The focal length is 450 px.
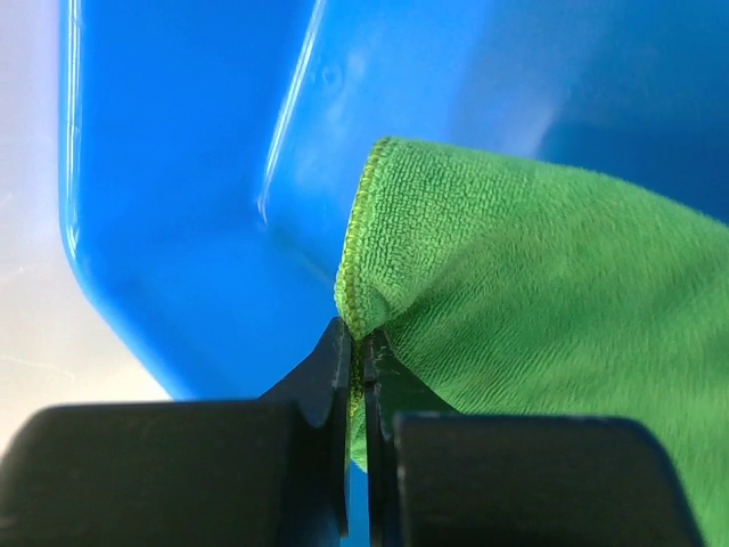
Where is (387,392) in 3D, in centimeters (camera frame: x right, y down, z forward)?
(0.4, 2.3, 8.7)

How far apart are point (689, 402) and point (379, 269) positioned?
0.387 ft

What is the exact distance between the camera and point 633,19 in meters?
0.18

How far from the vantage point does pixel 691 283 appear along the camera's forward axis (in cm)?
14.6

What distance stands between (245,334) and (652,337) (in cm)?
20.6

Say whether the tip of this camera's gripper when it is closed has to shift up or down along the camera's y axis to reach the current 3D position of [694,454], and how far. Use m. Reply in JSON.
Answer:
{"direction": "down", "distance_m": 0.041}

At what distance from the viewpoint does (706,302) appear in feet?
0.48

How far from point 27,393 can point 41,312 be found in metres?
0.08

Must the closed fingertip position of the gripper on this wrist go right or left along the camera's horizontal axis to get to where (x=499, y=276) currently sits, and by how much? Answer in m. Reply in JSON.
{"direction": "right", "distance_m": 0.045}

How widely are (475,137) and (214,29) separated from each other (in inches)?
5.72

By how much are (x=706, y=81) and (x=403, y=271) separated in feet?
0.49

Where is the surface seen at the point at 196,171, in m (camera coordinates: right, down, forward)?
(-0.105, -0.066, 0.275)

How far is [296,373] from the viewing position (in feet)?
0.32

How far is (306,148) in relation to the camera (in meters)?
0.29

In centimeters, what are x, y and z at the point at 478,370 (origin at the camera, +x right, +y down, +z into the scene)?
(3.9, 3.2, 15.2)

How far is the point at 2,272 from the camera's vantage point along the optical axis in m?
0.25

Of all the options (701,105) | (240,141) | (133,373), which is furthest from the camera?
(133,373)

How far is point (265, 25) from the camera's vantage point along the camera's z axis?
24.6 cm

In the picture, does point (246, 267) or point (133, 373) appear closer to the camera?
point (246, 267)

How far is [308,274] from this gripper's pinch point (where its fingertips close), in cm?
17.2

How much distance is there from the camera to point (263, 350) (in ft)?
0.85

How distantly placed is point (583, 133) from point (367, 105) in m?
0.12

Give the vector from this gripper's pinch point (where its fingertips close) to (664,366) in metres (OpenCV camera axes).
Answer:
(0.105, 0.011, 0.002)

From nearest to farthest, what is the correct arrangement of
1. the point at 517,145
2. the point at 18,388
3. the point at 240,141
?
the point at 517,145
the point at 240,141
the point at 18,388

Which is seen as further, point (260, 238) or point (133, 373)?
point (133, 373)

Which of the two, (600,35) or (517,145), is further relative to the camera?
(517,145)

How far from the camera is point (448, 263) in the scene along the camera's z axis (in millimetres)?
136
